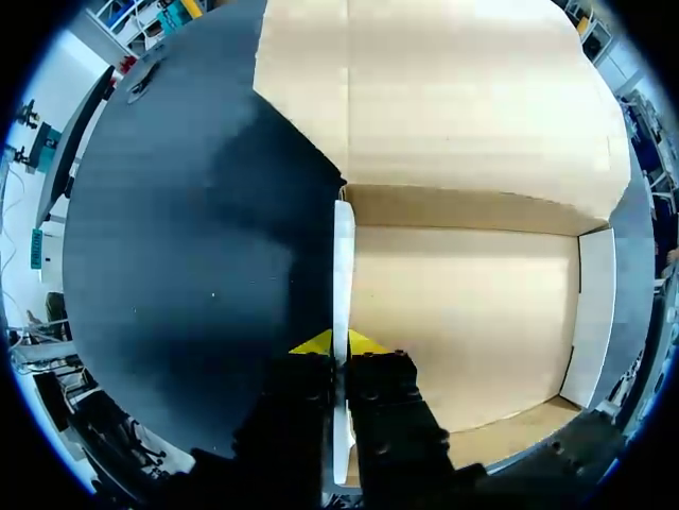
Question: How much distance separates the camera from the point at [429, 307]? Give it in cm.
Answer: roughly 10.6cm

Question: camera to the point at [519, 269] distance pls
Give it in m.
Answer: roughly 0.101m

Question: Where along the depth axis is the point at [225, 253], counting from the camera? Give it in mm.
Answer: roughly 122mm

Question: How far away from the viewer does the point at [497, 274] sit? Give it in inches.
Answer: roughly 4.0in

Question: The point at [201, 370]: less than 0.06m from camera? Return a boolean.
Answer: false

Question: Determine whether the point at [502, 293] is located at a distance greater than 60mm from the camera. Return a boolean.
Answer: true

